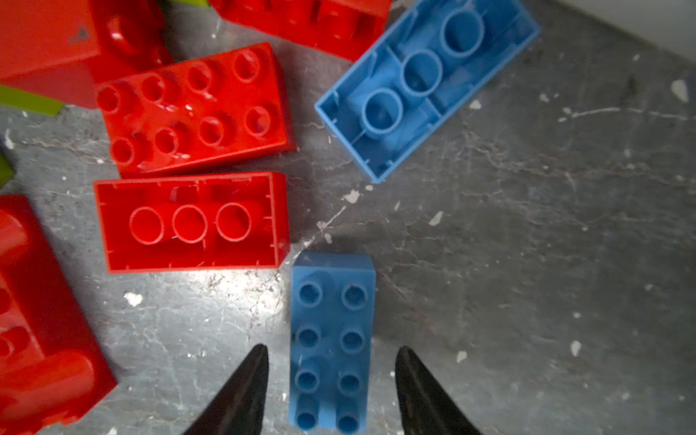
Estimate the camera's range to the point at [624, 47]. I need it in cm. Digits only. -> 9.3
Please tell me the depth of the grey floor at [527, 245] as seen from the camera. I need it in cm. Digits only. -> 10.5
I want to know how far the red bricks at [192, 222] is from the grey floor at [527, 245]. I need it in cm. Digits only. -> 13.7
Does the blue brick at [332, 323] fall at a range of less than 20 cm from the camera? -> yes
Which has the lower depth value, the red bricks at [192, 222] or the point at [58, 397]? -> red bricks at [192, 222]
